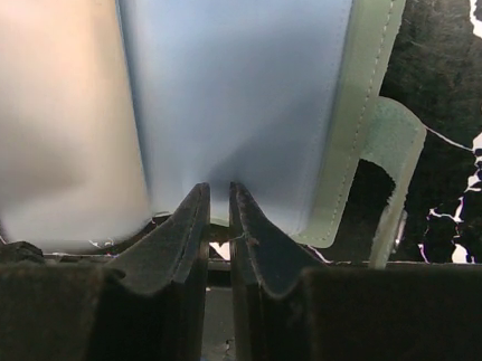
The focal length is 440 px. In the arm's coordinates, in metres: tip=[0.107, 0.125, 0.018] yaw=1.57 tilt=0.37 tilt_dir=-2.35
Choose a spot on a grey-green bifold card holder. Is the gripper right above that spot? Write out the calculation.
Grey-green bifold card holder: pixel (256, 35)
Going straight down, the gripper lands at: (219, 193)
Offset right in the picture ≈ 0.011 m
Offset up in the picture ≈ 0.059 m
Picture right, in the arm's axes = (cos(yaw), sin(yaw)) = (cos(1.57), sin(1.57)) = (0.001, 1.000)
Picture up, in the arm's axes = (-sin(yaw), cos(yaw)) = (-1.000, 0.001)
Move = offset right * picture right + offset up * picture up = 0.011 * (0.001, 1.000) + 0.059 * (-1.000, 0.001) = (-0.059, 0.011) m
Goal = tip + move = (0.107, 0.125) + (-0.059, 0.011) = (0.048, 0.136) m
Length of the move = sqrt((-0.059)^2 + 0.011^2) = 0.060 m
Lined up (within 0.02 m)? 0.060 >= 0.02, so no
